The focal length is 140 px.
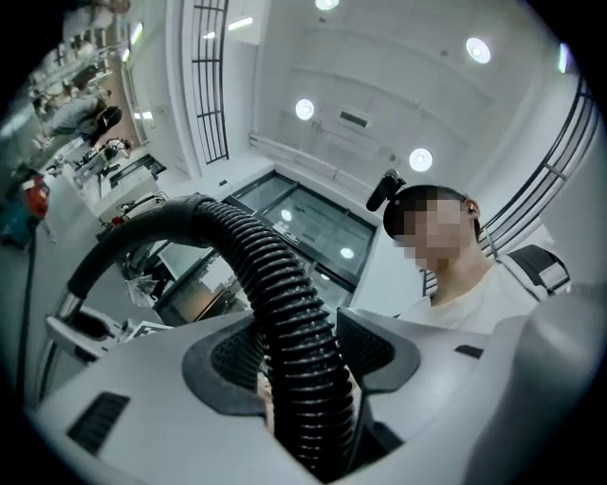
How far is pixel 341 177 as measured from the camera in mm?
3670

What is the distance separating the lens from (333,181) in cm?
388.6

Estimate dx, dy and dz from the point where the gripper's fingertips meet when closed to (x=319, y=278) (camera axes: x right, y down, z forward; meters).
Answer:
(0.317, 0.694, 2.591)

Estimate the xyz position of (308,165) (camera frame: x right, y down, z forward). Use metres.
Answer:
(0.189, -2.184, 3.906)

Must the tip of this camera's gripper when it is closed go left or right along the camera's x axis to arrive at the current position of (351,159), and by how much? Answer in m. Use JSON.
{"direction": "right", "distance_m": 1.368}

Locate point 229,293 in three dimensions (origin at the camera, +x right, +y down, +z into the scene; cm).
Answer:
(-122.2, 88.9, 218.0)

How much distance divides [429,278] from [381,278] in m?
1.203

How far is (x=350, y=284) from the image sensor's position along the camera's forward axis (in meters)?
2.629

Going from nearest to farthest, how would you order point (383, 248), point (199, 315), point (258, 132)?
point (199, 315), point (383, 248), point (258, 132)

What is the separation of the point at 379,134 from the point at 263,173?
3.375 metres

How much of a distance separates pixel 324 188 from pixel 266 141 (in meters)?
2.484

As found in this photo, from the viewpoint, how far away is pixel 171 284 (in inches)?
78.27

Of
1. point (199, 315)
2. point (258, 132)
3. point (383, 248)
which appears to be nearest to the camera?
point (199, 315)

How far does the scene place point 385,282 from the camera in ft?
7.937

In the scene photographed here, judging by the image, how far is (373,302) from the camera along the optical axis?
216.4 centimetres

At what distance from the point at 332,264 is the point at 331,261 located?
0.204 ft

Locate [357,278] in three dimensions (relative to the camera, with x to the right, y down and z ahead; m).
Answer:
(1.075, 0.762, 2.669)

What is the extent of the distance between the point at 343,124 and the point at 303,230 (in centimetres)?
304.0

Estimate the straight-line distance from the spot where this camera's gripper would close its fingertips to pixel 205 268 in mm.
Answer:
2859

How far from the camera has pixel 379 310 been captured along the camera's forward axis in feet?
6.901

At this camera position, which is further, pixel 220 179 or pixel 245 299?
pixel 220 179

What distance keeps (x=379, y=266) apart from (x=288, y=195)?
2919 millimetres

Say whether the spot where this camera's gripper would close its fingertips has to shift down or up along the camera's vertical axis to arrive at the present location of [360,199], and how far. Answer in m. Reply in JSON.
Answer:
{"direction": "up", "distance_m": 1.193}

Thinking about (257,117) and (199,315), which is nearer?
(199,315)

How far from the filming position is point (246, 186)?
3.634 m

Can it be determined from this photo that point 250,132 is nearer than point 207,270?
No

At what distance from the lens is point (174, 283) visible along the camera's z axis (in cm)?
194.8
